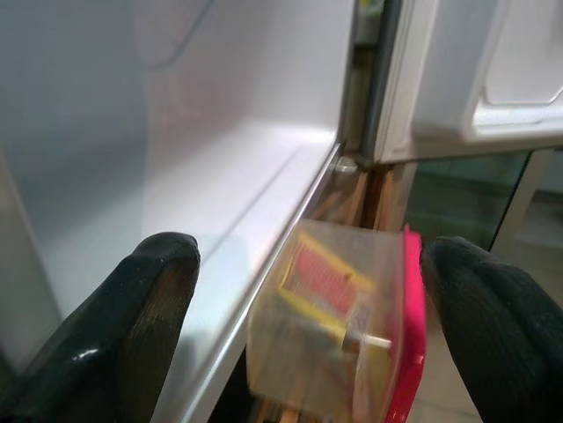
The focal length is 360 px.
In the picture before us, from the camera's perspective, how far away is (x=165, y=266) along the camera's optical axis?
0.08 metres

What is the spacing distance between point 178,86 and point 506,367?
14.72 inches

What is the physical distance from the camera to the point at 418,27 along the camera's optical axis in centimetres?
30.4

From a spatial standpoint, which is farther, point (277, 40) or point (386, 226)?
point (386, 226)

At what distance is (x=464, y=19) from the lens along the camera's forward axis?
0.29 m

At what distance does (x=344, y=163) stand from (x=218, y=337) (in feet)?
0.93

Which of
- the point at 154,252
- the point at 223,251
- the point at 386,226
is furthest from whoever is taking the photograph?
the point at 386,226

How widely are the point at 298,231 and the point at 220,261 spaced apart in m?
0.06

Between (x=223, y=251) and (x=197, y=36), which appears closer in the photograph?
(x=223, y=251)

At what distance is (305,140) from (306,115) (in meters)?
0.03

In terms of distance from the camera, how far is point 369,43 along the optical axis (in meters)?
0.33

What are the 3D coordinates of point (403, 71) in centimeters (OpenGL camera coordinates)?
(10.9, 13.1, -32.6)

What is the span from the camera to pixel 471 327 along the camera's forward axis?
0.246 ft

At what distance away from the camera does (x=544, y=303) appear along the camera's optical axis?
0.07 meters

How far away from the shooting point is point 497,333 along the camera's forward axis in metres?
0.07

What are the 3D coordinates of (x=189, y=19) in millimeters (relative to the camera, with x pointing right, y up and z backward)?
(-93, 188, -342)

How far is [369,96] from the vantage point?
1.162ft
